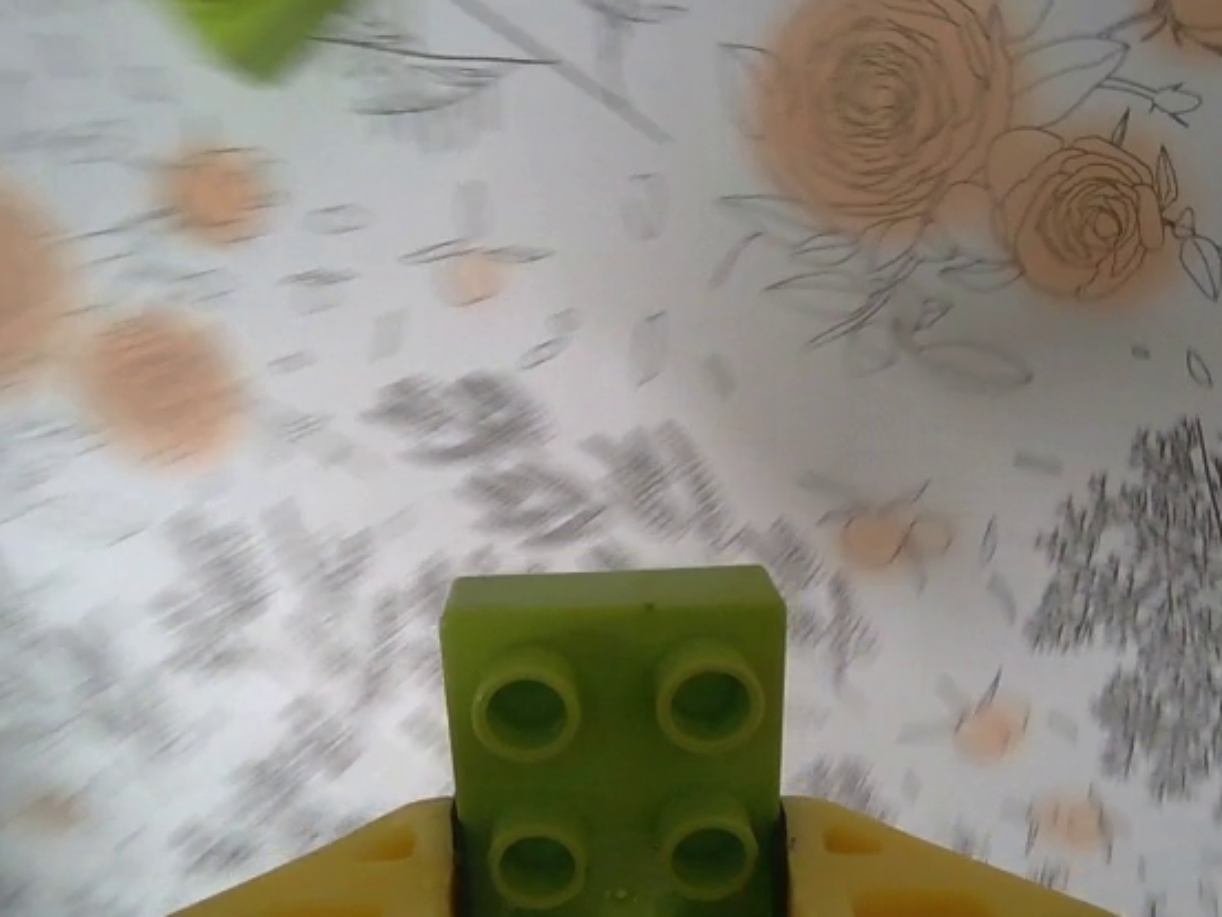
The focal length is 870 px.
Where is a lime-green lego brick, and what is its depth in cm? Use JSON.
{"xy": [613, 697], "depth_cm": 7.9}
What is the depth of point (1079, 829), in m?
0.178
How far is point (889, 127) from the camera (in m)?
0.148
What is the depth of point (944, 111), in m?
0.147
